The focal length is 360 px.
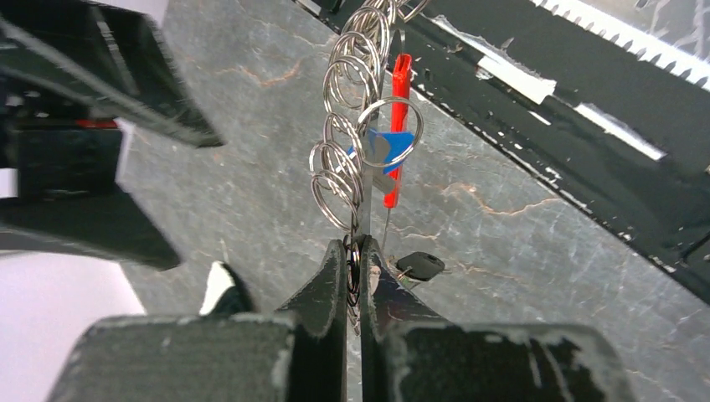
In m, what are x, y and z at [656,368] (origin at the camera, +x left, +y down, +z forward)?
(-0.236, 0.132, 0.286)

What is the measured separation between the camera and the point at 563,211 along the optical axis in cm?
31.3

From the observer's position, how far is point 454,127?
14.16 inches

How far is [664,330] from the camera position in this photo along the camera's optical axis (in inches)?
11.05

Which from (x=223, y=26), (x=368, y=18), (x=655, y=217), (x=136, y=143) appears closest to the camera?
(x=368, y=18)

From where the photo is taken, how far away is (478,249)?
1.175ft

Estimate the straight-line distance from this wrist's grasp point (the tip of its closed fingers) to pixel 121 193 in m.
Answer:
0.16

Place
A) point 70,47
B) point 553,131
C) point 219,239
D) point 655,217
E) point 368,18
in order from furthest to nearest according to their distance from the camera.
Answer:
point 219,239, point 553,131, point 655,217, point 70,47, point 368,18

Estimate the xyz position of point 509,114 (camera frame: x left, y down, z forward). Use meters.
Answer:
(-0.136, -0.080, 0.330)

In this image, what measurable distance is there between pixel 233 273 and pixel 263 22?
1.254 ft

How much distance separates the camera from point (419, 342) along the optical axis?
1.27 inches

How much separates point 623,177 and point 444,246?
0.547ft

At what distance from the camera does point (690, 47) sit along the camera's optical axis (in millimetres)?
255

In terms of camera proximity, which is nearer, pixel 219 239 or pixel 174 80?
pixel 174 80

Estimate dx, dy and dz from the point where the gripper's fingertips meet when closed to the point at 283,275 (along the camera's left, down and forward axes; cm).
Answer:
(10.9, 8.7, 37.1)

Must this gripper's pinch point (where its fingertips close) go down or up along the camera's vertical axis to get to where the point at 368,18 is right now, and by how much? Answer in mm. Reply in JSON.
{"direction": "up", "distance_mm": 75}

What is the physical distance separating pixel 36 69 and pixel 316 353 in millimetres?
164

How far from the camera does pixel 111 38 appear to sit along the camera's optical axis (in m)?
0.16

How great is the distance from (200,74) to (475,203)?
49.1 centimetres

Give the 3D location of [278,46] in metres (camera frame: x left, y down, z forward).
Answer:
(0.111, -0.209, 0.485)

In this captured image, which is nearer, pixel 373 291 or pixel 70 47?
pixel 373 291

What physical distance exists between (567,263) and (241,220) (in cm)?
44.2

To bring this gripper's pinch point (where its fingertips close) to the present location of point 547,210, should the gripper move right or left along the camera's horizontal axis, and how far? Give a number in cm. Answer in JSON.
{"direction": "right", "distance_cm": 16.8}

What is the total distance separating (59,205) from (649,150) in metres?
0.39

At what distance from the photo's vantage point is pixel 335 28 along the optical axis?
43.0 cm

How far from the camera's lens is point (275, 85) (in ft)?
1.63

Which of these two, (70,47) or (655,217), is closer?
(70,47)
